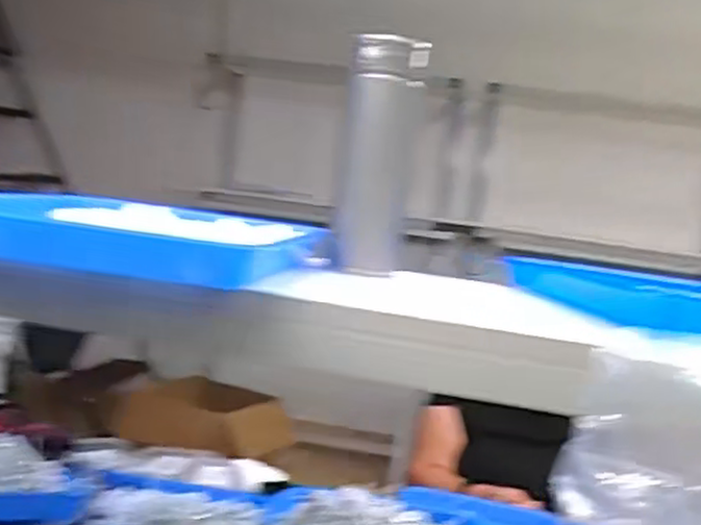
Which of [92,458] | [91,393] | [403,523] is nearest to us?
[403,523]

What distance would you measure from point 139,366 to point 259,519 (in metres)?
2.117

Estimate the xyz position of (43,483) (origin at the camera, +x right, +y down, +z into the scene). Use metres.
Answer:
(-0.343, 0.248, 0.863)

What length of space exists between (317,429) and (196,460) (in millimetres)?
1441

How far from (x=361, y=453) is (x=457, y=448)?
3.887ft

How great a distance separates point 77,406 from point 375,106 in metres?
2.329

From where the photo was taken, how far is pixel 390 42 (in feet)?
2.195

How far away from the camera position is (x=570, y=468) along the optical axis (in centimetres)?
44.5

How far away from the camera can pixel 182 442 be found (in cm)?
238.0

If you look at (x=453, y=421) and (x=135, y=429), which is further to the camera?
(x=135, y=429)

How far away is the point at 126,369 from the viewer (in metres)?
2.771

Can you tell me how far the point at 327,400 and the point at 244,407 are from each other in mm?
319

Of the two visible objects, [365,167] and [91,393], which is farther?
[91,393]

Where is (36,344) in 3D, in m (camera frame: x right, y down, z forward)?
(-0.532, 0.140, 1.328)

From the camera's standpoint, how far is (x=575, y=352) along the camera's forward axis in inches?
17.95

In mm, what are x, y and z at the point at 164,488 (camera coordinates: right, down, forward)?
(-241, 293, 992)

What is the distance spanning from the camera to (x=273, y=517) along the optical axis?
0.847 m

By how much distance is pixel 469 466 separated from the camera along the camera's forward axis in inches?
58.40

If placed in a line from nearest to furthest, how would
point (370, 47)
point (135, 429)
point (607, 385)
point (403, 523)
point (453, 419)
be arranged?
point (607, 385) → point (370, 47) → point (403, 523) → point (453, 419) → point (135, 429)

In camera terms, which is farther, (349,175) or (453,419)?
(453,419)

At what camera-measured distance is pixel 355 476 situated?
102.49 inches

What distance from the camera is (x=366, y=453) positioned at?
2630 millimetres

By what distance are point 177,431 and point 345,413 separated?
563 millimetres
